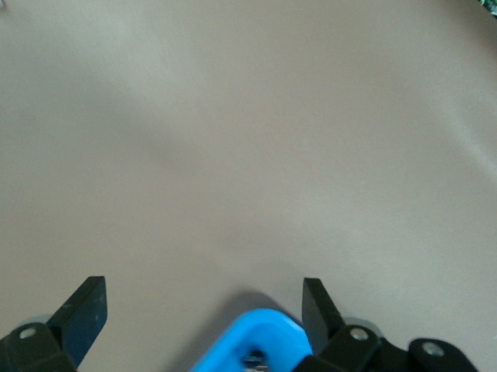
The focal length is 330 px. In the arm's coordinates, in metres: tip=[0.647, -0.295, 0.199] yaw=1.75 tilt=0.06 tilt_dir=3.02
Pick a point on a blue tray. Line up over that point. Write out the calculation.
Blue tray: at (269, 331)
Where the gripper would land: (213, 219)
Offset right in the image ≈ 0.060 m
Offset up in the image ≈ -0.128 m
Image right, in the arm's axes = (cos(yaw), sin(yaw)) = (cos(1.75), sin(1.75)) = (-0.178, 0.984)
Image up, in the arm's axes = (-sin(yaw), cos(yaw)) = (-0.984, -0.178)
Move = offset right × image right + offset up × image up = 0.060 × (-0.178, 0.984) + (-0.128) × (-0.984, -0.178) = (0.115, 0.082) m
New position = tip + move = (0.647, -0.295) + (0.115, 0.082) = (0.762, -0.213) m
Length of the move = √(0.115² + 0.082²) = 0.141 m
Lined up to begin with (within 0.02 m)? 0.141 ≥ 0.02, so no
